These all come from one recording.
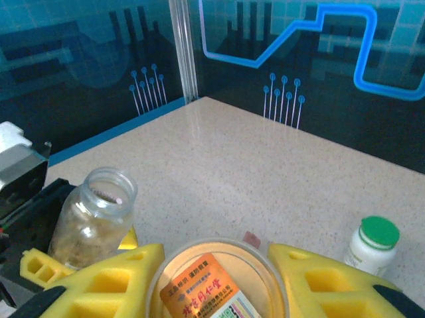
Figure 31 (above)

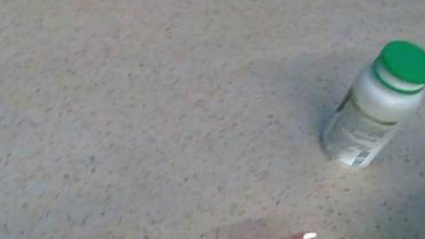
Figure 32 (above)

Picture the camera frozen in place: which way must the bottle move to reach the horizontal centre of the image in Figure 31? right
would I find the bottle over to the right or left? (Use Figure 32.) right
